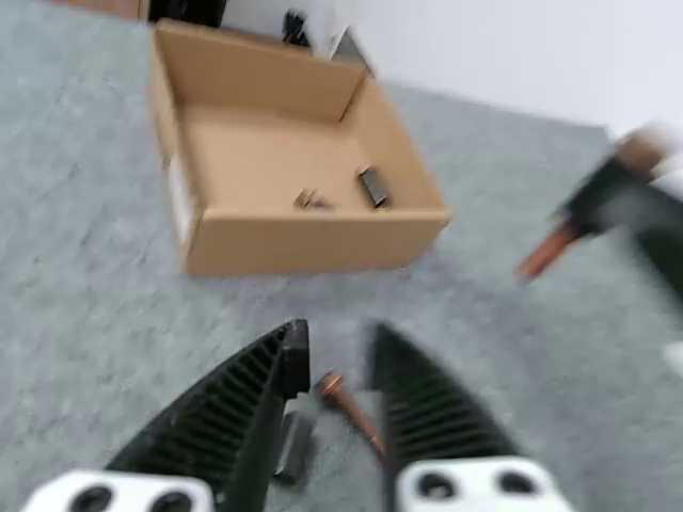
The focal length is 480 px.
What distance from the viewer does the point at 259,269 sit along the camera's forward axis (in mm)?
333

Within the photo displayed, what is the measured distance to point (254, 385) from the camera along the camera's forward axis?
106 millimetres

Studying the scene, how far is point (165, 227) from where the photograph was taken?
340 mm

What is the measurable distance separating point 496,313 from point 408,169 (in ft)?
0.453

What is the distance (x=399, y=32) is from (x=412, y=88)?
493 millimetres

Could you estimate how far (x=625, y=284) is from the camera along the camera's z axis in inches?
18.73

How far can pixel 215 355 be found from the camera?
29.4 centimetres

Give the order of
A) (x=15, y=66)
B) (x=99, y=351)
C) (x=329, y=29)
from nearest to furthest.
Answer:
1. (x=99, y=351)
2. (x=15, y=66)
3. (x=329, y=29)

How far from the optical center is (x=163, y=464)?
8.2cm

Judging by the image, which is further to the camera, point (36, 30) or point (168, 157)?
point (36, 30)

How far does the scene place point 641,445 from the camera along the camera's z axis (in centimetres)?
35.3

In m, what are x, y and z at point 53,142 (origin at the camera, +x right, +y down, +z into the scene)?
(-0.203, -0.078, 0.358)

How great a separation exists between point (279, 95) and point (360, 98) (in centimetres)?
7.8

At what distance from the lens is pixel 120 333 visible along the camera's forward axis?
283mm

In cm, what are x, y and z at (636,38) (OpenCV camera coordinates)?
(40.6, -27.6, 63.7)

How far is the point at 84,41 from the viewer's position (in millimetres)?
444

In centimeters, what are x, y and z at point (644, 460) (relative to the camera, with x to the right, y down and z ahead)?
(22.6, 15.2, 34.5)

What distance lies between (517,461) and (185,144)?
14.65 inches

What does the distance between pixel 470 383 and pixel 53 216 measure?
30.3 centimetres

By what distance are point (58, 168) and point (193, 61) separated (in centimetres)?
13.6

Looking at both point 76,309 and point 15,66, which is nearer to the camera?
point 76,309

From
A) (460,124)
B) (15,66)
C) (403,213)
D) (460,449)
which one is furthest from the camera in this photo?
(460,124)

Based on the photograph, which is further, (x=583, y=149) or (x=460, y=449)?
(x=583, y=149)
